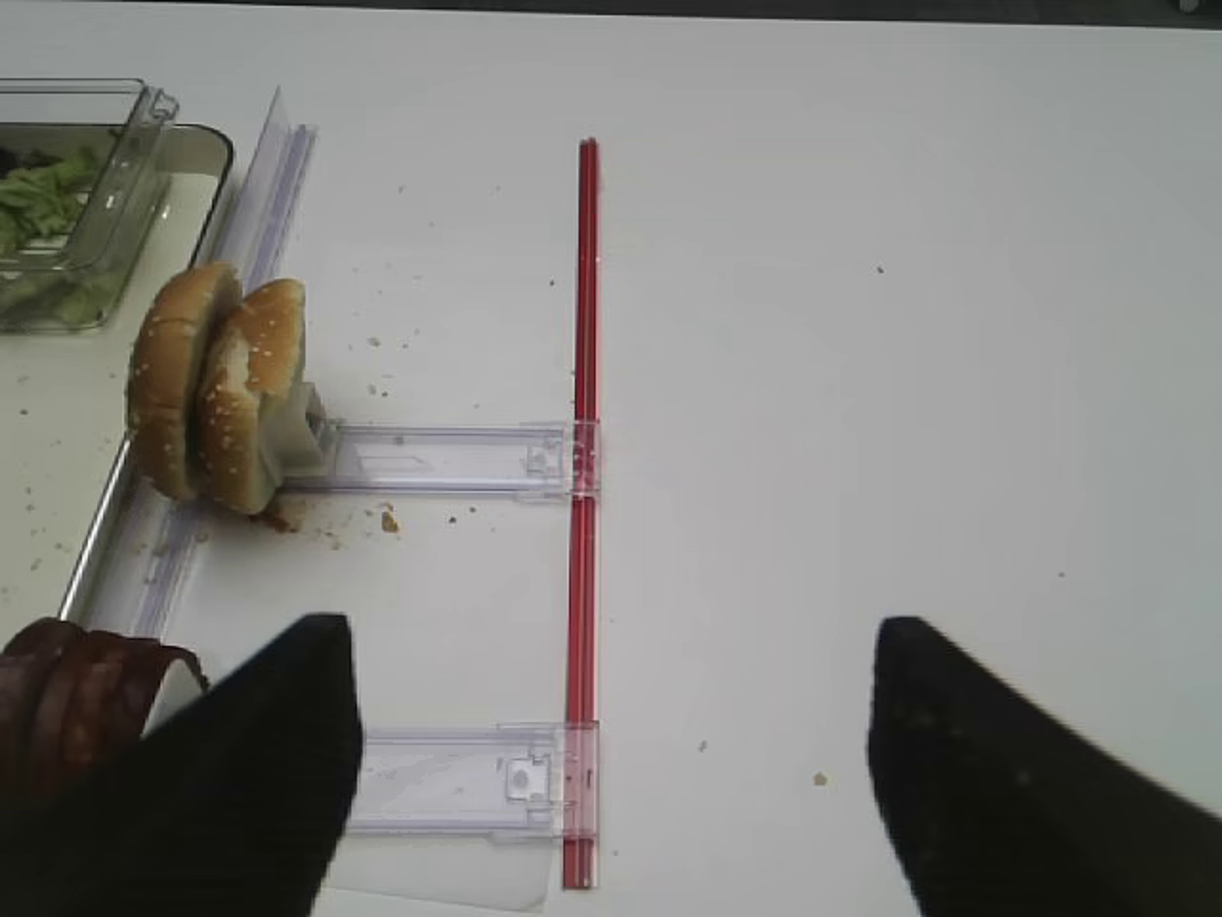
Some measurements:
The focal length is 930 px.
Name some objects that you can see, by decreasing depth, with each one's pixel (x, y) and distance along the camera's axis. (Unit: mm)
1. clear plastic container: [84, 180], 498 mm
2. clear plastic holder: [252, 241], 483 mm
3. green lettuce: [35, 203], 476 mm
4. clear plastic holder: [125, 125], 461 mm
5. white tray: [62, 396], 420 mm
6. clear plastic holder: [537, 461], 406 mm
7. clear plastic holder: [526, 782], 325 mm
8. sesame burger bun: [252, 386], 324 mm
9. sesame burger bun: [170, 348], 315 mm
10. red strip: [577, 874], 309 mm
11. dark brown bun: [71, 698], 272 mm

